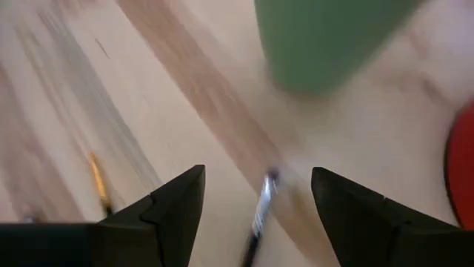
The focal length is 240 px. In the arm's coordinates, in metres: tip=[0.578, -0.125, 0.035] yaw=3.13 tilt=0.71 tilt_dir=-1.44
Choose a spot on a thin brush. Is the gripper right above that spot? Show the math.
Thin brush: pixel (261, 211)
Where the gripper would land: (263, 187)
Gap right in the image ≈ -0.002 m
Gap up in the image ≈ -0.014 m
Image right, in the arm's axes = (cos(yaw), sin(yaw)) = (cos(3.13), sin(3.13)) = (-1.000, 0.012)
Image up, in the arm's axes = (-sin(yaw), cos(yaw)) = (-0.012, -1.000)
Move = gap right × image right + gap up × image up = -0.002 × (-1.000, 0.012) + (-0.014) × (-0.012, -1.000) = (0.002, 0.014) m
Goal = tip + move = (0.578, -0.125) + (0.002, 0.014) = (0.580, -0.111) m
Distance to move = √(0.002² + 0.014²) = 0.014 m
Lined up (within 0.02 m)? 0.014 < 0.02, so yes
